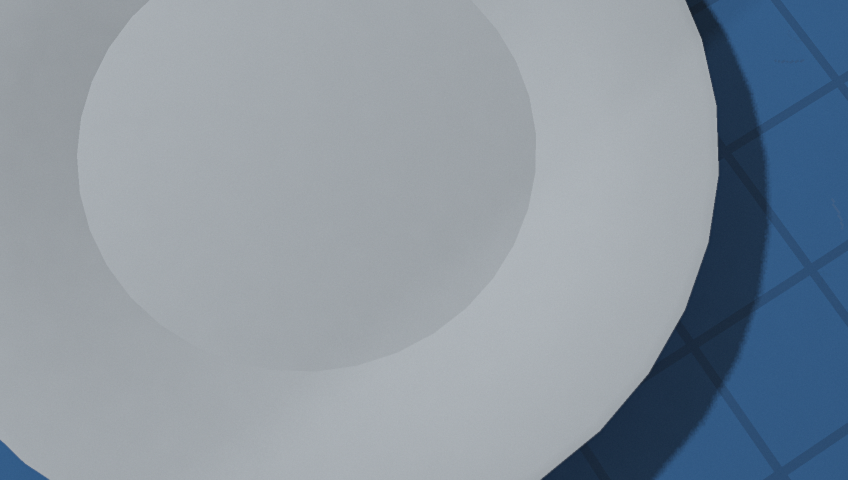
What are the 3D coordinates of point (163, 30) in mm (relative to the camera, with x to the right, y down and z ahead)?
(-79, -64, 371)

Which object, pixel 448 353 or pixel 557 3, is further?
pixel 557 3

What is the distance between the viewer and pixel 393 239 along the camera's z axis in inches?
14.00

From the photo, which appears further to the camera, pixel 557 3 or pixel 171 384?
pixel 557 3

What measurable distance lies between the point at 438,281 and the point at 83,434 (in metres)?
0.11

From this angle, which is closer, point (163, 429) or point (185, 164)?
point (163, 429)

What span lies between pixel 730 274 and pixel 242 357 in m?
0.14

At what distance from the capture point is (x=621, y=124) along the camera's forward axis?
35.7 centimetres

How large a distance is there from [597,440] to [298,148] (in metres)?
0.12

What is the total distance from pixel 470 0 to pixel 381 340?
11.0cm

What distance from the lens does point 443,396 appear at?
1.109 ft

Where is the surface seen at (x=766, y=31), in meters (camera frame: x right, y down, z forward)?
(0.107, -0.065, 0.379)

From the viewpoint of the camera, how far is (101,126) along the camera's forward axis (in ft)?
1.19

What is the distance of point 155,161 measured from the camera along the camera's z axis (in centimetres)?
36.1

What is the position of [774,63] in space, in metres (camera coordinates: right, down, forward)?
(0.108, -0.055, 0.377)

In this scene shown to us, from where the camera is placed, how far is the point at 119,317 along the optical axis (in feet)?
1.14

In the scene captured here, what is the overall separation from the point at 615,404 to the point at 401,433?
0.06m

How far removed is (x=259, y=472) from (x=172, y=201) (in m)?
0.09

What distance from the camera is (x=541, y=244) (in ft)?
1.16

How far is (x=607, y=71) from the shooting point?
1.188 feet

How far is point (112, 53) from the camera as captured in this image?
1.211 feet
